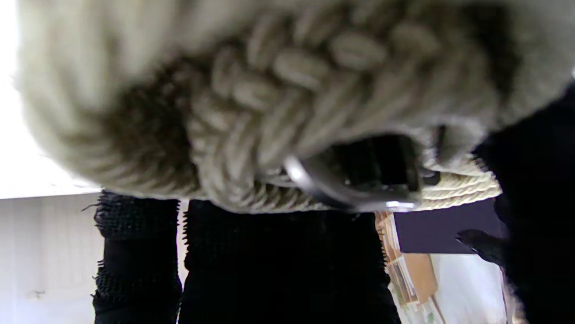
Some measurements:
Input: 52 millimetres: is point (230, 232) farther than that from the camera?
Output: Yes
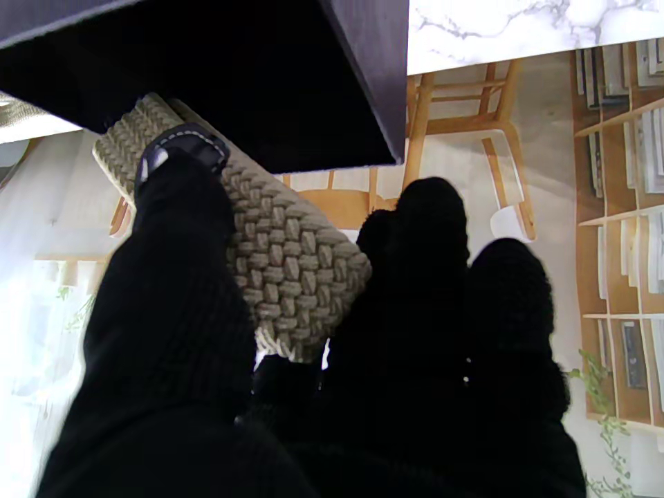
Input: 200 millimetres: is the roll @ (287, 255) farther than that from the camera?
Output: No
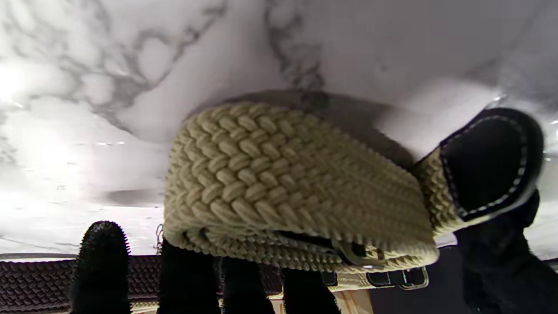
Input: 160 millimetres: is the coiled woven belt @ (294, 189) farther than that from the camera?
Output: No
